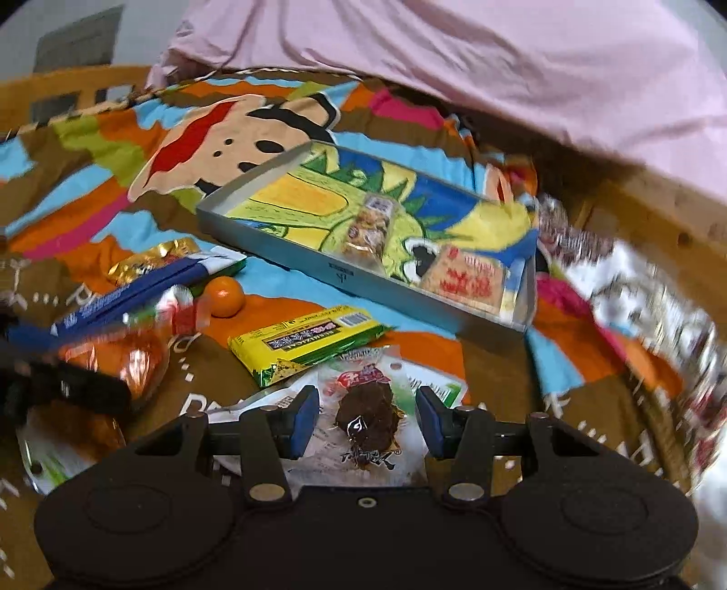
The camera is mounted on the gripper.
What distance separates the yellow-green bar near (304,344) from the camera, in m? 0.211 meters
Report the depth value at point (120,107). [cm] 42.9 centimeters
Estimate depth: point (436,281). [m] 0.303 meters
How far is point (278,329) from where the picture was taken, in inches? 8.8 inches
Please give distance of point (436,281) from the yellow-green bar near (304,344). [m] 0.146 meters
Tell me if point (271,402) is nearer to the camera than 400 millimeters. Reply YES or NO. YES
